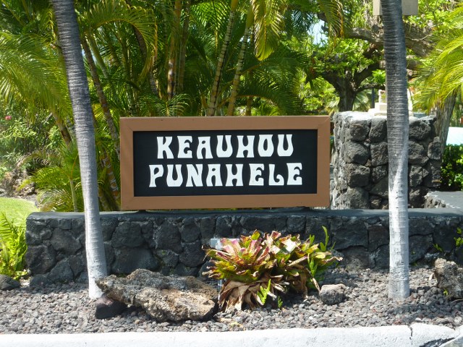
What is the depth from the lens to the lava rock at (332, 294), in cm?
980.0
